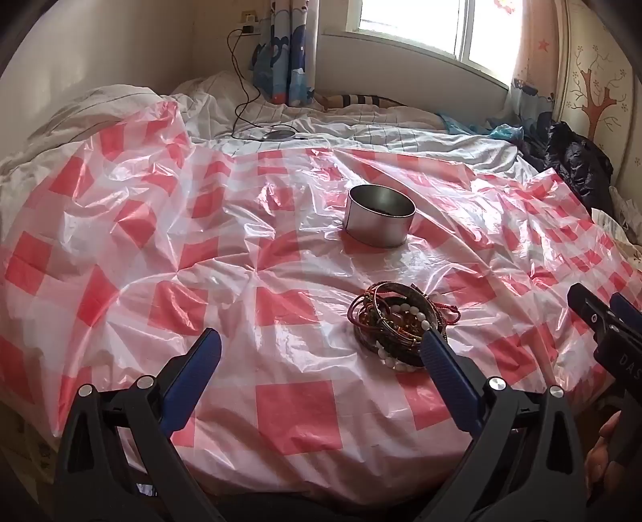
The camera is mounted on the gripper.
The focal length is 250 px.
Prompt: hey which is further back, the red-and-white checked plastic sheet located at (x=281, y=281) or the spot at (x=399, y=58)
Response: spot at (x=399, y=58)

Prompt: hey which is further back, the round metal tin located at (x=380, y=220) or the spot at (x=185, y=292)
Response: round metal tin located at (x=380, y=220)

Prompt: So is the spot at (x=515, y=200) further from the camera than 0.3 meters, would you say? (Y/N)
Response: Y

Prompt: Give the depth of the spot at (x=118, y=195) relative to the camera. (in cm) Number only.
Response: 21.4

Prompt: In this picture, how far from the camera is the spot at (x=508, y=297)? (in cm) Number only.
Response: 23.2

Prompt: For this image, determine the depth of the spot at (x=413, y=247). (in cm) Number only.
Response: 32.6

